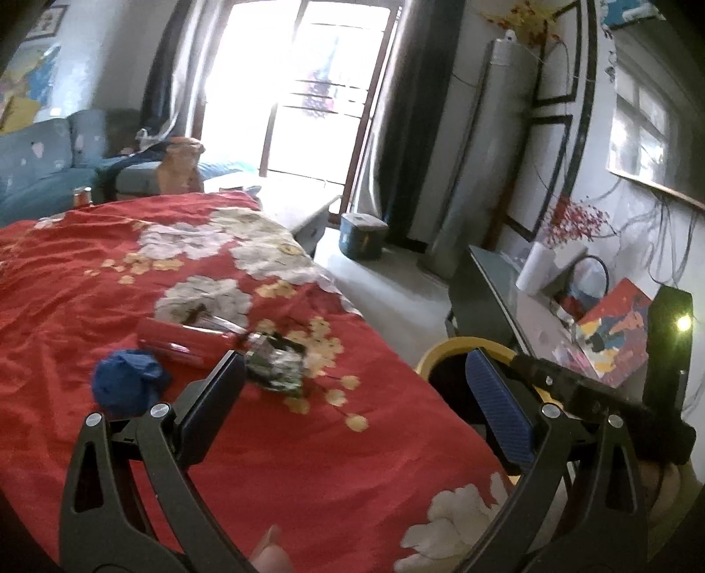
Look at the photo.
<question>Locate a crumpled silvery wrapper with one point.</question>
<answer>x=276, y=366</answer>
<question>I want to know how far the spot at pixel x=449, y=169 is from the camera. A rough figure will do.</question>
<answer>1800 millimetres</answer>
